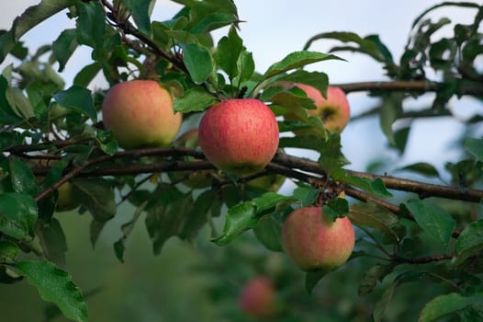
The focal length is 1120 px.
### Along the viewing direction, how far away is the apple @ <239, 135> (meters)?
about 0.942 m

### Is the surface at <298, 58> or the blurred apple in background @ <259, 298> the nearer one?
the surface at <298, 58>

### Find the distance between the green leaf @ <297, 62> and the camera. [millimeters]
about 927 mm

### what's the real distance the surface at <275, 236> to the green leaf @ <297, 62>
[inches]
about 10.9 in

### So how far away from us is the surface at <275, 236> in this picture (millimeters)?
about 1151 mm

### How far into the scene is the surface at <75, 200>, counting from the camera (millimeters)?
about 1104 mm

